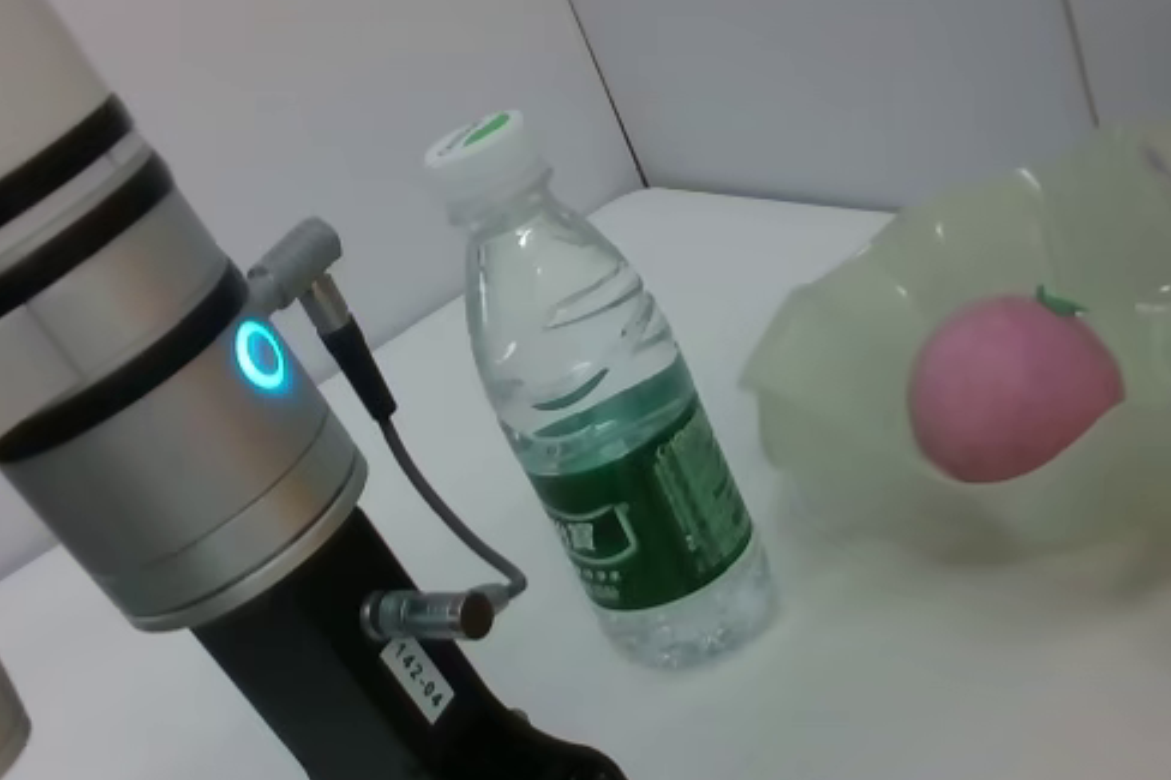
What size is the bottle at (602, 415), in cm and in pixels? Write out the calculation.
Physical size ≈ 18.1 cm
Edge pixels: (474, 126), (710, 656)
Apparent size = √((710 - 474)² + (656 - 126)²) = 580 px
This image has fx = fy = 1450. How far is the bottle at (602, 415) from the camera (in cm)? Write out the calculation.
Distance = focal length · physical size / apparent size = 1450 · 18.1 / 580 = 45.3 cm
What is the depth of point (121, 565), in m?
0.27
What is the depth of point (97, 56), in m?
0.78
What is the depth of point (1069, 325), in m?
0.45
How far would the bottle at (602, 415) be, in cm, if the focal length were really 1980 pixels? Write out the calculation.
Distance = focal length · physical size / apparent size = 1980 · 18.1 / 580 = 61.8 cm
